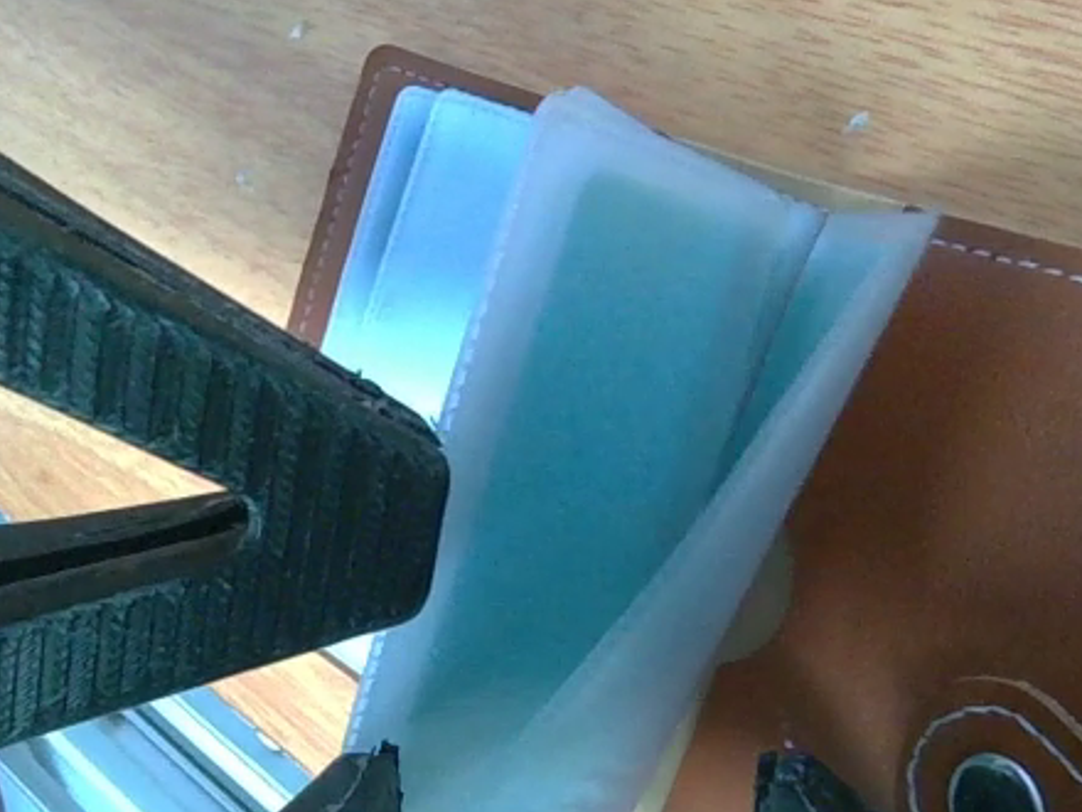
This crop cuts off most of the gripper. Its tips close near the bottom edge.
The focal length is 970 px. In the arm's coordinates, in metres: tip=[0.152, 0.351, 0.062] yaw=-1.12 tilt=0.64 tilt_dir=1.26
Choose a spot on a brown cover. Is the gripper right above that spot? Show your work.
Brown cover: at (1078, 549)
Spot straight below the gripper: (712, 710)
Error right in the picture ≈ 0.043 m
Error up in the picture ≈ 0.025 m
Picture right, in the arm's axes = (cos(yaw), sin(yaw)) = (cos(-1.12), sin(-1.12)) = (0.436, -0.900)
Picture up, in the arm's axes = (-sin(yaw), cos(yaw)) = (0.900, 0.436)
Move = error right · picture right + error up · picture up = 0.043 · (0.436, -0.900) + 0.025 · (0.900, 0.436) = (0.041, -0.028) m
New position = tip + move = (0.152, 0.351) + (0.041, -0.028) = (0.193, 0.323) m
Length of the move = √(0.041² + (-0.028)²) = 0.050 m
Lined up (within 0.02 m)? 0.050 ≥ 0.02, so no
